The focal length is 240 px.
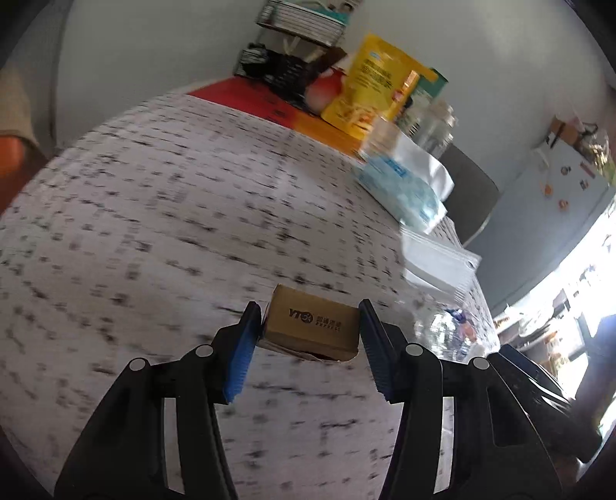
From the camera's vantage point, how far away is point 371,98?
48.9 cm

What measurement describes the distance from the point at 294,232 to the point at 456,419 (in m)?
0.194

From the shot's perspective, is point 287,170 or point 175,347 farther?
point 287,170

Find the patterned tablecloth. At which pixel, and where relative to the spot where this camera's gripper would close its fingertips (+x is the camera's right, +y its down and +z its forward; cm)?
(154, 231), offset (-11.5, -4.6, 2.2)

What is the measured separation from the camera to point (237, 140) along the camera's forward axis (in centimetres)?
29.2

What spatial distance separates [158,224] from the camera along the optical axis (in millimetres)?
157

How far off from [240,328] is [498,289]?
126.7 cm

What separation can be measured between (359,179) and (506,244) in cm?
107.2

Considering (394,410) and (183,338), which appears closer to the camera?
(183,338)

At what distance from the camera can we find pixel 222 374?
6.5cm

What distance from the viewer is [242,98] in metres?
0.430

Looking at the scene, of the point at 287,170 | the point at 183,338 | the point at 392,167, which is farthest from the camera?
the point at 392,167

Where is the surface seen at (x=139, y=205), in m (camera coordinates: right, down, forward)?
(-0.138, -0.034, 0.158)

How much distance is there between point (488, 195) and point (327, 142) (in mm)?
649

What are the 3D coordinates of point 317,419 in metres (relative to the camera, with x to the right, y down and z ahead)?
(0.006, 0.108, 0.119)

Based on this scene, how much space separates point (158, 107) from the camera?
0.269 meters

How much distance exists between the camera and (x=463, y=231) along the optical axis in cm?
68.0

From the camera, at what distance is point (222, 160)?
245 millimetres

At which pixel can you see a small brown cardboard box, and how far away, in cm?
(314,327), 9.9 cm
